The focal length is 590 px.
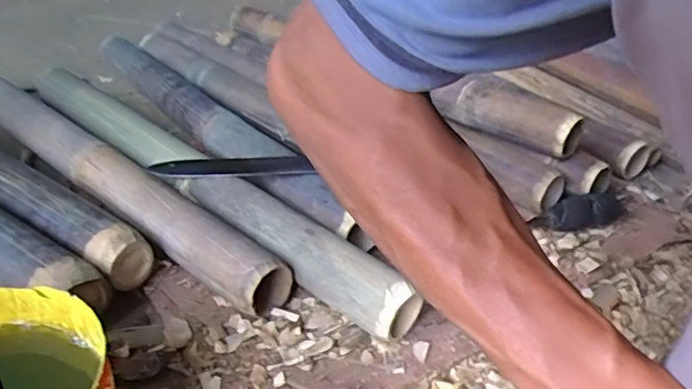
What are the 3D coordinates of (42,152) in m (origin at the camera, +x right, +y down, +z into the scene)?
(-0.366, -0.051, 0.713)

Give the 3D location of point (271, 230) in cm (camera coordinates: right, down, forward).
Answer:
(-7.0, 3.4, 55.8)

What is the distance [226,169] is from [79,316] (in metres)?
0.264

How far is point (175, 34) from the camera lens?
3.629ft

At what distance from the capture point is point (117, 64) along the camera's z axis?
3.272 feet

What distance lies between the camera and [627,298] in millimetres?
592

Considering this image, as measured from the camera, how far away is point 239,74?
3.011 feet

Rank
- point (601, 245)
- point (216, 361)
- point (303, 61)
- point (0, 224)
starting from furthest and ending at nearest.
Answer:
point (601, 245), point (0, 224), point (216, 361), point (303, 61)

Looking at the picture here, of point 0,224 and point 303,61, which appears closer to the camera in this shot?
point 303,61

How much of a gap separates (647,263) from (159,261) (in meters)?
0.508

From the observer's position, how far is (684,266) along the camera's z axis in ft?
2.101

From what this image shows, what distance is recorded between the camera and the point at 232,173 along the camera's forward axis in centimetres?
62.1

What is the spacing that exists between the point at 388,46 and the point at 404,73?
0.044 ft

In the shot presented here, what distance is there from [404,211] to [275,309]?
304 millimetres

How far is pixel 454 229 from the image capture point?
244mm

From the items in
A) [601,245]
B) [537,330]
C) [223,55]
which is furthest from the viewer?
[223,55]

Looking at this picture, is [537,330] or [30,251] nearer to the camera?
[537,330]

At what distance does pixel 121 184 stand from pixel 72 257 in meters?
0.123

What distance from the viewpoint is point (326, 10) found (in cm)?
24.7

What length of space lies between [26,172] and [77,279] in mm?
197

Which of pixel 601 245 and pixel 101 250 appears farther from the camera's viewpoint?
pixel 601 245

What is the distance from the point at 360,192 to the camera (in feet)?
0.839

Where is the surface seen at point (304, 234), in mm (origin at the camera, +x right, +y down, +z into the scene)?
(-38, 37, 541)
